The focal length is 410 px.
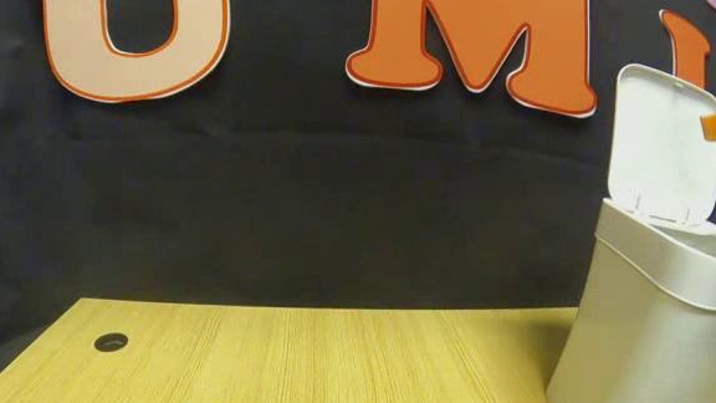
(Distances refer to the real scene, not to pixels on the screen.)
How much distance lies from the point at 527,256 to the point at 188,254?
53.9 centimetres

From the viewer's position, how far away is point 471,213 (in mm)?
572

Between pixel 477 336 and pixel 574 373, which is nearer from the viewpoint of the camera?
pixel 574 373

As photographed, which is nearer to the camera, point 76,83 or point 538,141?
point 76,83

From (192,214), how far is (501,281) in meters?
0.51

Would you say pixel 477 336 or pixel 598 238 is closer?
pixel 598 238

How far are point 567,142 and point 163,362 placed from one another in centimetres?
67.7

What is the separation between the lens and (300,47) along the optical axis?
0.46 m

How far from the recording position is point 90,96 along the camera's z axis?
0.43 m

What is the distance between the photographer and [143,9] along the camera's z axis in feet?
1.32

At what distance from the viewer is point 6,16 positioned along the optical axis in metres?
0.35

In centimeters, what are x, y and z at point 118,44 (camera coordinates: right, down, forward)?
(-28.5, -25.2, 41.5)

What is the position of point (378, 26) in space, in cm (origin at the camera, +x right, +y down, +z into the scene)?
(3.8, -24.5, 45.2)

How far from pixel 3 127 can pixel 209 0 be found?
0.37m

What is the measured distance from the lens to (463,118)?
0.51 meters

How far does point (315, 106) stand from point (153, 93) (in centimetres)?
20.6

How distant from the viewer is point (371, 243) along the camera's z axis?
1.881 feet

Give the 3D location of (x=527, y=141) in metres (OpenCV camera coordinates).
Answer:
(0.245, -0.106, 0.533)

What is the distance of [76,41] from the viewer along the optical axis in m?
0.40

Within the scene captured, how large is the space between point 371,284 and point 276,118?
31.0cm

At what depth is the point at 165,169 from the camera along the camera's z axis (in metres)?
0.49
